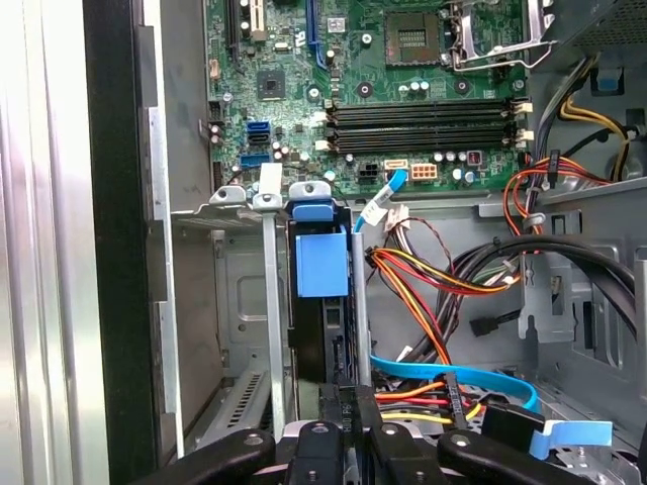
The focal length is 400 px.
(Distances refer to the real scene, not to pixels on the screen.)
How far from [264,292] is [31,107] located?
9.81 inches

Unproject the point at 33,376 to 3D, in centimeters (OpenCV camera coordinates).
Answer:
(-24.5, 10.9, 33.3)

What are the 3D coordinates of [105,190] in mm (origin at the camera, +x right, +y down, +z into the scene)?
(-84, -22, 154)

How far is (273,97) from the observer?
0.313 m

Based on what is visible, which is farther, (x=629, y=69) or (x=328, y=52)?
(x=629, y=69)

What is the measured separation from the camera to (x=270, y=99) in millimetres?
312

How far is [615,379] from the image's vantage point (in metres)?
0.237

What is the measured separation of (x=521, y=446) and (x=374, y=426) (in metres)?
0.047

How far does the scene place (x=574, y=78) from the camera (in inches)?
11.77

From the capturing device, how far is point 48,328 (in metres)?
0.334

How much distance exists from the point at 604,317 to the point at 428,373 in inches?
4.88

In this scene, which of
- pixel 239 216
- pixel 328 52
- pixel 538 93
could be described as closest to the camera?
pixel 239 216

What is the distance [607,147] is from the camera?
0.325 m

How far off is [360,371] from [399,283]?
3.74 inches

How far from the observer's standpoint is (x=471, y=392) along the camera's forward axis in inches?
7.75

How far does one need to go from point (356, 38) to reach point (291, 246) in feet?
0.723

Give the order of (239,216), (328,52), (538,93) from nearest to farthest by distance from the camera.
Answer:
(239,216) → (328,52) → (538,93)

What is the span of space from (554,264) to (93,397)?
0.377 meters

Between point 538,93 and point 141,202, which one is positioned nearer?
point 141,202

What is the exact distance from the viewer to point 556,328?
0.273m

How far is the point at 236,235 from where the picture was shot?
32.7cm

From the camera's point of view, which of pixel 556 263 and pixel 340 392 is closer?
pixel 340 392

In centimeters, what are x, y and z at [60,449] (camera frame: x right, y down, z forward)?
(-22.3, 17.0, 33.4)
